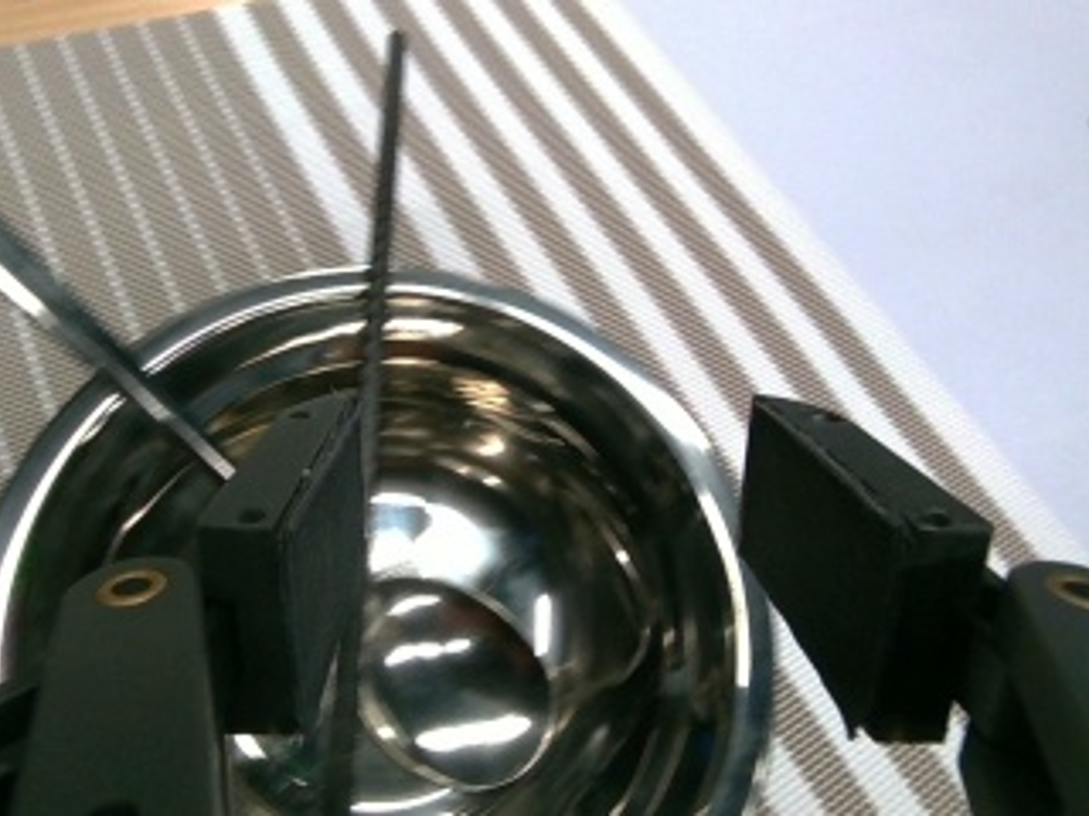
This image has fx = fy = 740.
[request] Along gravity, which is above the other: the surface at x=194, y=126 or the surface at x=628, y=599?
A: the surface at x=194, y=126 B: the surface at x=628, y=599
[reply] B
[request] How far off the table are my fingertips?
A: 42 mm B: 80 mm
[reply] B
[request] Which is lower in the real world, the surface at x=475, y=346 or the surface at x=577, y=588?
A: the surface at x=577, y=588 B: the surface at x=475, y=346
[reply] A
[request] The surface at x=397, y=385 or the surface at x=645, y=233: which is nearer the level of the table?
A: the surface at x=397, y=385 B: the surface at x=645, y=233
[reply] B
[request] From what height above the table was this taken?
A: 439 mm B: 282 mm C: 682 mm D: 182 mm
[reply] D
